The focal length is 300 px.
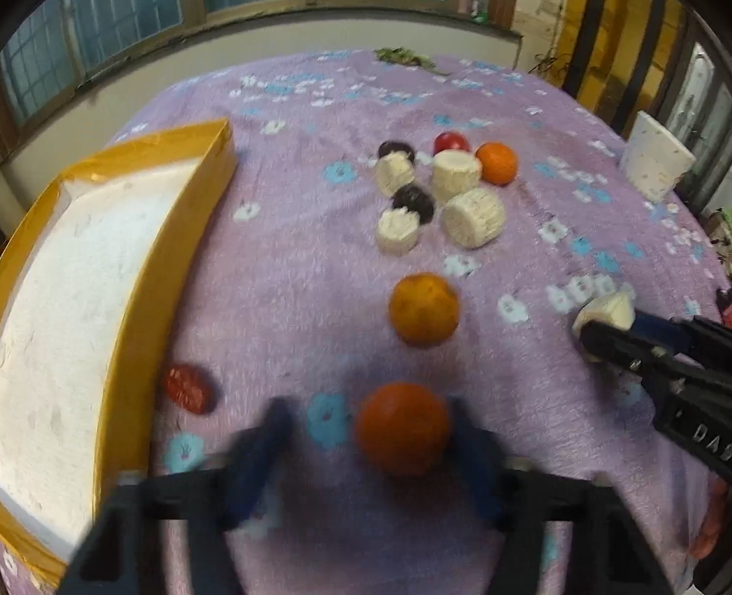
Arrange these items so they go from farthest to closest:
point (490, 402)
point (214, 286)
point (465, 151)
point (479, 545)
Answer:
point (465, 151), point (214, 286), point (490, 402), point (479, 545)

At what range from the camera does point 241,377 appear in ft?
0.406

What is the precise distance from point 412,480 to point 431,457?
20mm

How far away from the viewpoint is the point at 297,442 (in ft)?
0.359

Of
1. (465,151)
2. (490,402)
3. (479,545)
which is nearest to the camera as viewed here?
(479,545)

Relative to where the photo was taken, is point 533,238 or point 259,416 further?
point 533,238

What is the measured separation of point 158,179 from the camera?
0.209 meters

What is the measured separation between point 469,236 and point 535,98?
478 millimetres

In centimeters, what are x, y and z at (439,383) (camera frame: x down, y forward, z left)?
(3.7, 12.5, -3.2)

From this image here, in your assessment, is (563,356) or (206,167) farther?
(206,167)

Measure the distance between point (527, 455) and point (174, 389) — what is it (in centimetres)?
15.6

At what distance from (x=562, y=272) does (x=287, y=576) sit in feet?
0.721

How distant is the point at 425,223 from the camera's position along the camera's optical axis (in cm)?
17.8

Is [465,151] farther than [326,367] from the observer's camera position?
Yes

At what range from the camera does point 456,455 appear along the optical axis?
9.5 centimetres

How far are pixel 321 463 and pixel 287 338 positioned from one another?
5.9 centimetres

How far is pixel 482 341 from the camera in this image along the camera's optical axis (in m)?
0.137

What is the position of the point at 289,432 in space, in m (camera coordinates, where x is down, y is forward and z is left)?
(0.054, 0.111, 0.031)

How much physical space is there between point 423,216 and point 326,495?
15.1 centimetres

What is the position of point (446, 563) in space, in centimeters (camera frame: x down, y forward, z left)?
(10.3, 8.1, -3.3)

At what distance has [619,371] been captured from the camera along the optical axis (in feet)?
0.417

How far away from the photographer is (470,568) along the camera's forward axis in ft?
0.259

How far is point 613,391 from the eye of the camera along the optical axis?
121 millimetres
